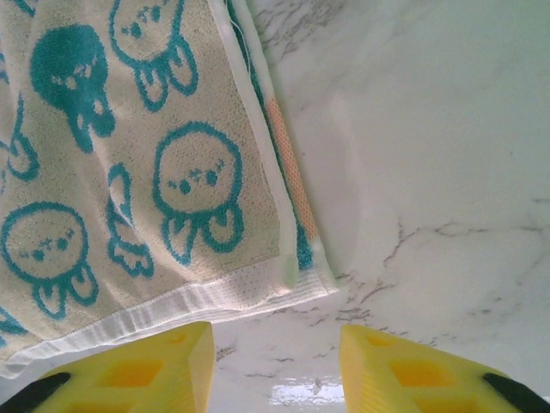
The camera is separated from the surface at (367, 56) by 0.123 metres.
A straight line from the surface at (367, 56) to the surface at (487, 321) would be 0.103 metres long.
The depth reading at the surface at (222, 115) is 0.149 metres.
